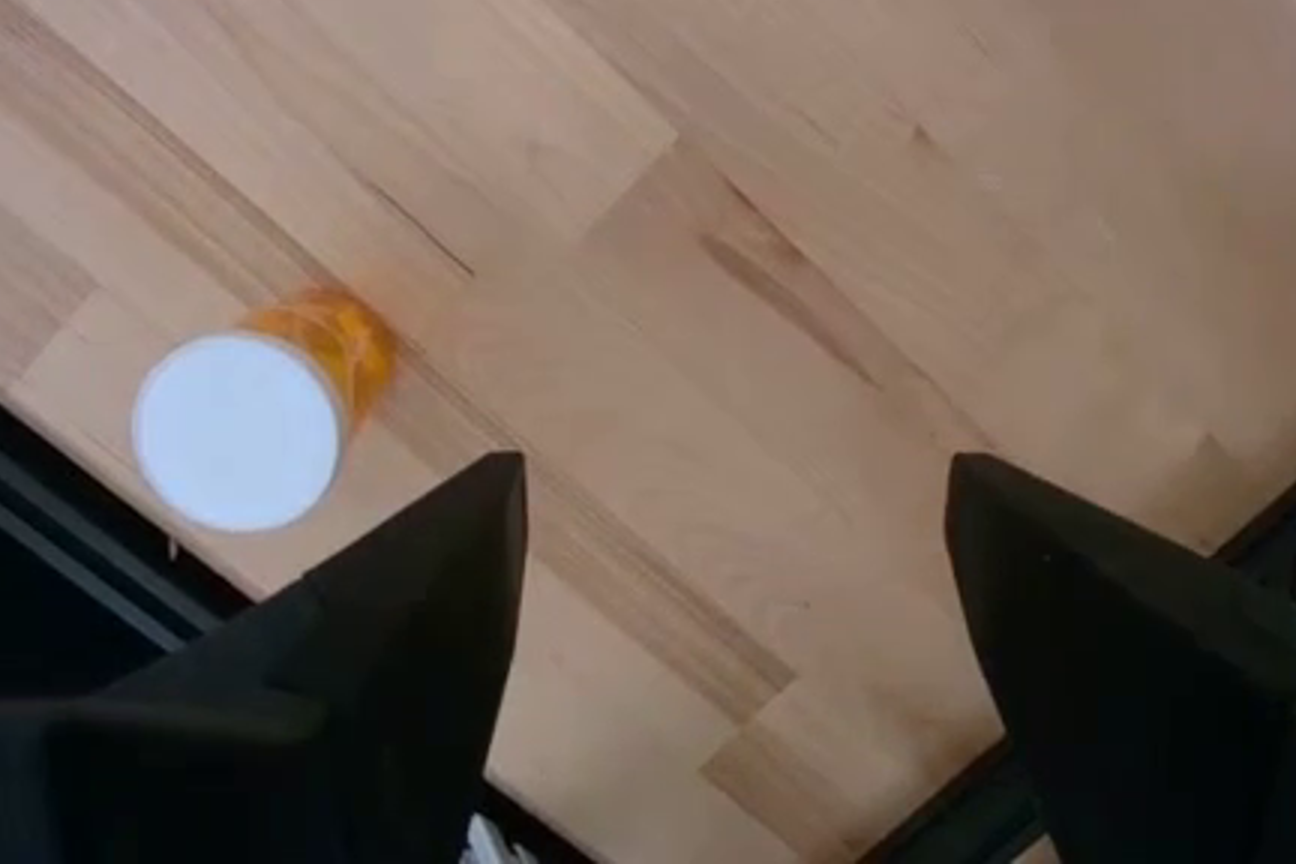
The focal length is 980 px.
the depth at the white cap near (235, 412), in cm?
It's roughly 21.1 centimetres from the lens.
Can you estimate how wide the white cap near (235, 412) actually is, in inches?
The white cap near (235, 412): about 1.8 inches.
